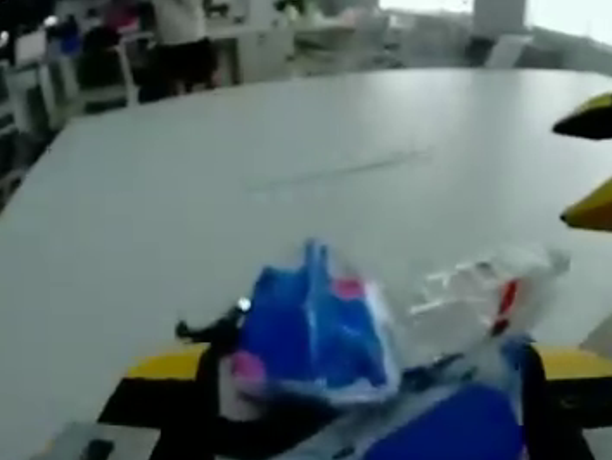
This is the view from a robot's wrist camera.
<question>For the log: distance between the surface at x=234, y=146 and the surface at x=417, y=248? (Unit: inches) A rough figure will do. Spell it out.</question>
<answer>Fifteen inches.</answer>
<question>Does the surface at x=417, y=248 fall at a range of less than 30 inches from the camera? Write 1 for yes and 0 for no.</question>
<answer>1</answer>
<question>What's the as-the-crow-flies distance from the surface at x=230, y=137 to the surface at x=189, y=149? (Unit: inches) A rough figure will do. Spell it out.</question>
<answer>Three inches.</answer>
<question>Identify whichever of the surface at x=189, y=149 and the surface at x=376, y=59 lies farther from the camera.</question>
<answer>The surface at x=376, y=59.</answer>
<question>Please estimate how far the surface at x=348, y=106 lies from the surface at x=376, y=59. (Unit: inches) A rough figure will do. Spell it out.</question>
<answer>Eighty inches.</answer>
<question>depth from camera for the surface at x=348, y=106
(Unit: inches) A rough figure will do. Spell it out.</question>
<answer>Thirty inches.</answer>
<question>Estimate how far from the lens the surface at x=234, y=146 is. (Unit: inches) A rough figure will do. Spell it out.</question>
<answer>Twenty-four inches.</answer>
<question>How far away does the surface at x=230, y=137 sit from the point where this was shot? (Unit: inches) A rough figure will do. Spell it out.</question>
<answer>Twenty-six inches.</answer>
